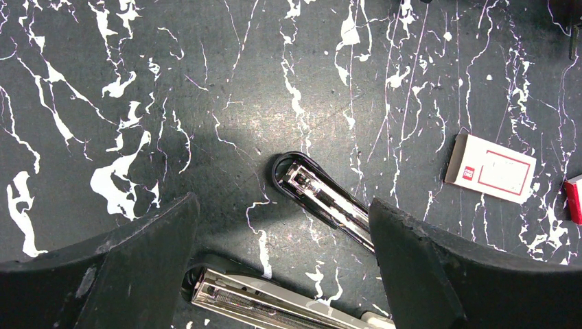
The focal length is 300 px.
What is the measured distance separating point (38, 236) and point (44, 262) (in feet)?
0.483

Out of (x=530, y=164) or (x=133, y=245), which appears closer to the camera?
(x=133, y=245)

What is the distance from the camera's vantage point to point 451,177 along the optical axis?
0.739 ft

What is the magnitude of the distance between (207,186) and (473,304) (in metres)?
0.163

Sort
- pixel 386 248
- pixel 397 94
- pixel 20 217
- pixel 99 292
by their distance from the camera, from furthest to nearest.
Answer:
pixel 397 94 → pixel 20 217 → pixel 386 248 → pixel 99 292

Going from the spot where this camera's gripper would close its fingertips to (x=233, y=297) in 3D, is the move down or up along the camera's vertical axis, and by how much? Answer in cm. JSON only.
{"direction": "down", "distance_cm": 6.2}

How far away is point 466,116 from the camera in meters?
0.232

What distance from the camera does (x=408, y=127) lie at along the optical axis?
0.731 feet

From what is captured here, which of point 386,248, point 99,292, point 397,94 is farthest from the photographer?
point 397,94

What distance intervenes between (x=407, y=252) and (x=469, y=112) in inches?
7.18

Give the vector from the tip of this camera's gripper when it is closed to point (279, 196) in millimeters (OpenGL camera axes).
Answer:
(-2, -2, -58)

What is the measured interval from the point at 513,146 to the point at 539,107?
1.57 inches

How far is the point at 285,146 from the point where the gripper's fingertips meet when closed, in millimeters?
65

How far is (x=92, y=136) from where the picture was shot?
0.181 metres

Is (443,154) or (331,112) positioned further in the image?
(443,154)

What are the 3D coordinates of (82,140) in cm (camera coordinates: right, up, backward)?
(-12.5, 1.7, -18.0)

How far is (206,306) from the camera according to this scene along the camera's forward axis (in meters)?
0.175

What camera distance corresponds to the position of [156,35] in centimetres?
18.4

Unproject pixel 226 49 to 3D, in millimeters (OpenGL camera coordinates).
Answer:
(-39, 77, -193)

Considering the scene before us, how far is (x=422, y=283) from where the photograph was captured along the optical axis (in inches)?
3.56

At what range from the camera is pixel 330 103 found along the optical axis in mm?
209

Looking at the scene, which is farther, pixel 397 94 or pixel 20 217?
pixel 397 94

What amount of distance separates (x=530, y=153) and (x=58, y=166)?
1.154 feet

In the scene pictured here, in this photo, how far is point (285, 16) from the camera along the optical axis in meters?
0.199

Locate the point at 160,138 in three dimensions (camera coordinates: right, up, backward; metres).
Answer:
(-0.080, 0.018, -0.189)

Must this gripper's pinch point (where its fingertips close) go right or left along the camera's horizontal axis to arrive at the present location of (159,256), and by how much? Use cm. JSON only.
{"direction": "left", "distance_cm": 4.3}

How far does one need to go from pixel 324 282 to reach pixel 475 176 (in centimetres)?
14.0
